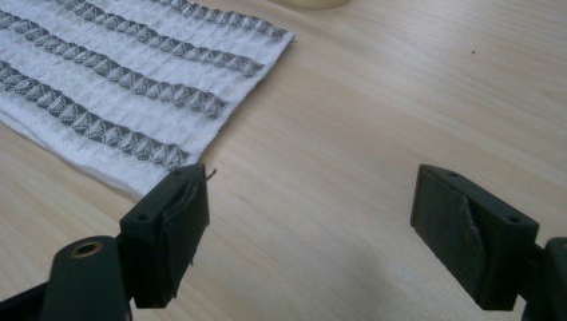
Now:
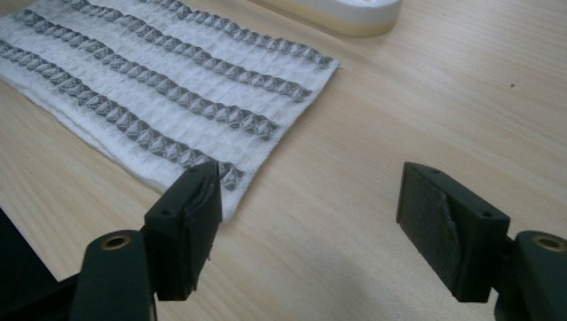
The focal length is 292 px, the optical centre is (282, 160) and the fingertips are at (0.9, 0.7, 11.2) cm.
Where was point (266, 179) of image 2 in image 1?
[215, 160]
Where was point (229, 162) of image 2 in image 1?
[173, 144]
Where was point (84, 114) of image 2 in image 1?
[13, 100]
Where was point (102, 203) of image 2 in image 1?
[31, 196]
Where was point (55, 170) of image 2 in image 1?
out of view
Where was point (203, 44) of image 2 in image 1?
[149, 21]
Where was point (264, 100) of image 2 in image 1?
[212, 77]
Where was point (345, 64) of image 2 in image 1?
[301, 37]
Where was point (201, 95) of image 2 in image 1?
[145, 75]
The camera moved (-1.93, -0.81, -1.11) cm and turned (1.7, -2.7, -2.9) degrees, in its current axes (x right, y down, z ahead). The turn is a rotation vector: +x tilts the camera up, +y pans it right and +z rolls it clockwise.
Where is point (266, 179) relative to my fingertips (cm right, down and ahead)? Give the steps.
In image 1: (215, 160)
Lens distortion: small
With the camera's turn undone = (215, 160) rotated by (-1.7, 2.7, 2.9) degrees = (229, 166)
Disparity in x = 229 − 266 = -37 px
Pixels from centre = 229 − 282 = -53 px
Depth = (focal length × move right − pixels from centre × move ahead) ÷ disparity = (292 × (-1.93) − (-53) × (-1.11)) ÷ (-37) = (-563.56 − 58.83) ÷ (-37) = -622.39 ÷ (-37) = 16.8 cm
Right of the camera = (x − centre x) × depth ÷ focal length = (266 − 282) × 16.8 ÷ 292 = -0.9 cm
Down from the camera = (y − centre y) × depth ÷ focal length = (179 − 160) × 16.8 ÷ 292 = 1.1 cm
Offset = (right, down, depth) − fingertips = (-0.9, 1.1, 16.8) − (0.9, 0.7, 11.2) = (-1.8, 0.4, 5.6) cm
Would the fingertips close on that exact spot? no
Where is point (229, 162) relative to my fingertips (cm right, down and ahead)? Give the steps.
In image 1: (173, 144)
Lens distortion: small
With the camera's turn undone = (173, 144) rotated by (-1.7, 2.7, 2.9) degrees = (189, 148)
Disparity in x = 189 − 229 = -40 px
Pixels from centre = 189 − 282 = -93 px
Depth = (focal length × move right − pixels from centre × move ahead) ÷ disparity = (292 × (-1.93) − (-93) × (-1.11)) ÷ (-40) = (-563.56 − 103.23) ÷ (-40) = -666.79 ÷ (-40) = 16.7 cm
Right of the camera = (x − centre x) × depth ÷ focal length = (229 − 282) × 16.7 ÷ 292 = -3.0 cm
Down from the camera = (y − centre y) × depth ÷ focal length = (162 − 160) × 16.7 ÷ 292 = 0.1 cm
Offset = (right, down, depth) − fingertips = (-3.0, 0.1, 16.7) − (0.9, 0.7, 11.2) = (-3.9, -0.6, 5.5) cm
Would the fingertips close on that exact spot? no
